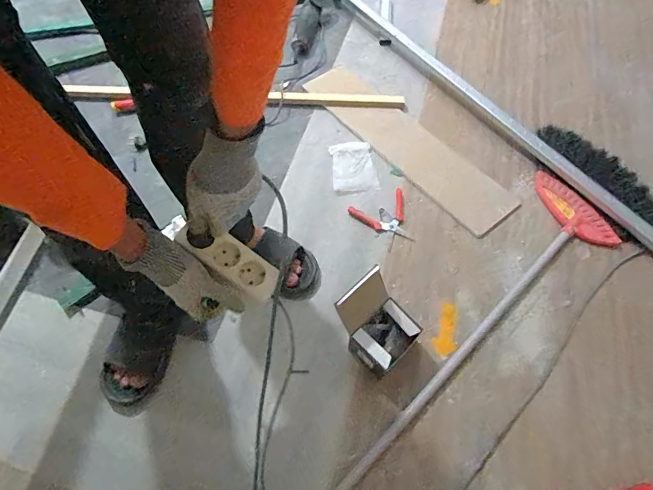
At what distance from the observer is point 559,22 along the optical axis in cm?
148.2

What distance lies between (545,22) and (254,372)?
5.196ft

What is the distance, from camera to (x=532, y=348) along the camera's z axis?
833 millimetres

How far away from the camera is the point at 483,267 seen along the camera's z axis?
3.035 feet

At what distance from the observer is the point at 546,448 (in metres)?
0.737

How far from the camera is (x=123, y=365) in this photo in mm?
806

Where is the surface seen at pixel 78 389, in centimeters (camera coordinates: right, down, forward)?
(-51.4, 29.9, 83.4)

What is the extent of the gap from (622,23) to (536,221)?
107.9 cm

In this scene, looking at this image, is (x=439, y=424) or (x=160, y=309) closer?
(x=439, y=424)

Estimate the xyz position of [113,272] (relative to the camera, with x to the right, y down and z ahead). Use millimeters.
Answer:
(-444, 58, 838)

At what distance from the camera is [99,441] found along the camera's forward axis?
796 mm

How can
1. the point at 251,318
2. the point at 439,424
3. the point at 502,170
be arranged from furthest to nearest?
the point at 502,170
the point at 251,318
the point at 439,424

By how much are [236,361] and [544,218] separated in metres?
0.792

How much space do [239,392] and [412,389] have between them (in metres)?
0.344

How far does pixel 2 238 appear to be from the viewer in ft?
3.142

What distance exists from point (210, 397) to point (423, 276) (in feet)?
1.704

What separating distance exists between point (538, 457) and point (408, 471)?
0.786 feet

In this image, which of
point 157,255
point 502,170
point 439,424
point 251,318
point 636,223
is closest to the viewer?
point 157,255

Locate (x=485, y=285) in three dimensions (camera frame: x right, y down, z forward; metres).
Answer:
(0.357, 0.090, 0.903)

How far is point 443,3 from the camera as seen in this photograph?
1.525 meters

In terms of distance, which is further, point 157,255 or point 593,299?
point 593,299

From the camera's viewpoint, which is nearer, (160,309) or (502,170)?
(160,309)

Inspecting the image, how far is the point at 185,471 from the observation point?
2.416 feet
